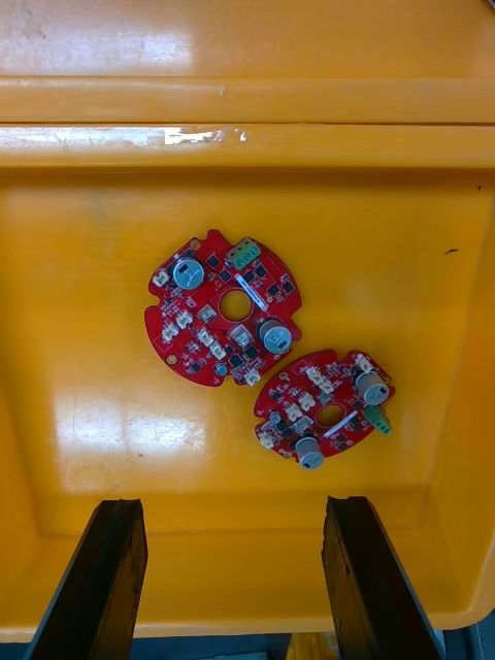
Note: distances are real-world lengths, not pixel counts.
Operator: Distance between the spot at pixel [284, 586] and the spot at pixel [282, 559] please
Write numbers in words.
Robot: Two centimetres.
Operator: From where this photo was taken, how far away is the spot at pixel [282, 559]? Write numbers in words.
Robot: Thirty centimetres.
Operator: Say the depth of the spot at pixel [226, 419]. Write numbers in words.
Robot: Twenty-eight centimetres.
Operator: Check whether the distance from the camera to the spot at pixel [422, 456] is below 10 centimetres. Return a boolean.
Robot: False
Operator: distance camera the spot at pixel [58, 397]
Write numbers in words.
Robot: Twenty-seven centimetres.
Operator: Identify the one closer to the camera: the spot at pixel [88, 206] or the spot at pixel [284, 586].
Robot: The spot at pixel [88, 206].
